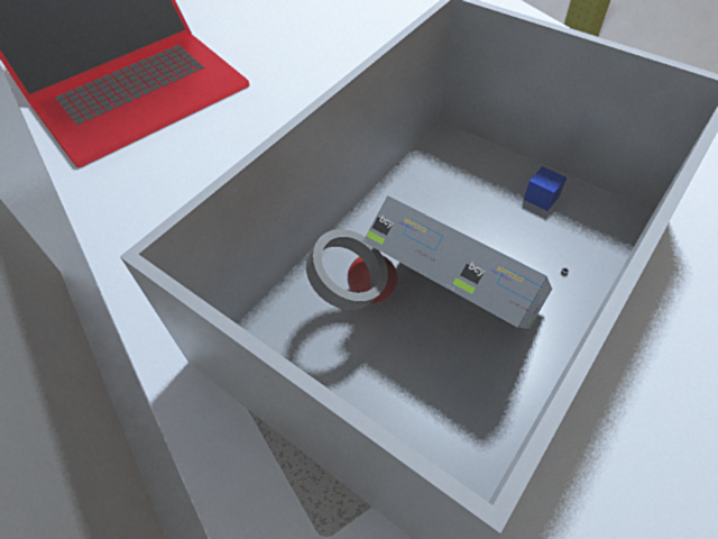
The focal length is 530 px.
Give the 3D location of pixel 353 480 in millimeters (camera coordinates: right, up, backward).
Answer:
(-5, -210, -532)

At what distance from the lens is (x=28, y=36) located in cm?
98.7

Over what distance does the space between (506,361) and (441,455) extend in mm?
146

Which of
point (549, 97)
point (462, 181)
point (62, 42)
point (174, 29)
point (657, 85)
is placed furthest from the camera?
point (174, 29)

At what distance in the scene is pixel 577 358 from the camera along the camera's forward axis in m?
0.42

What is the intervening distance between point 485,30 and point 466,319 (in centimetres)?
42.0

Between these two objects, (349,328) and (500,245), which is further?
(500,245)

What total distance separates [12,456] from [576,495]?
74.8 cm

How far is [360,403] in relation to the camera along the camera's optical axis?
0.64m

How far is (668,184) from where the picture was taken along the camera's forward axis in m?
0.76

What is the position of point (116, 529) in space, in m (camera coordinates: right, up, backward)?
(-0.458, -0.489, -1.003)

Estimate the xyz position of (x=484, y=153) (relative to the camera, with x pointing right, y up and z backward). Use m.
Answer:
(0.209, 0.194, -0.888)

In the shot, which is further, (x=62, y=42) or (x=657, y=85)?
(x=62, y=42)

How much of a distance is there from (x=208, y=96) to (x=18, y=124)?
179.8 cm

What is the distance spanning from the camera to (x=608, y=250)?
757 millimetres

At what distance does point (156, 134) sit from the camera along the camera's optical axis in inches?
37.53

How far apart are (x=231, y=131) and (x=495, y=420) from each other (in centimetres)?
66.0

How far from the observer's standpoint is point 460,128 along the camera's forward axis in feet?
3.04

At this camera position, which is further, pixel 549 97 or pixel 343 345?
pixel 549 97

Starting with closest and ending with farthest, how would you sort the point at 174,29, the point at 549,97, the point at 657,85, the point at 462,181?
the point at 657,85 < the point at 549,97 < the point at 462,181 < the point at 174,29

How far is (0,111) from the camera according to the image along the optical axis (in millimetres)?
2363

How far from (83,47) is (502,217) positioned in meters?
0.86

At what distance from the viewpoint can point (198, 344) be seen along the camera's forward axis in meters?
0.56
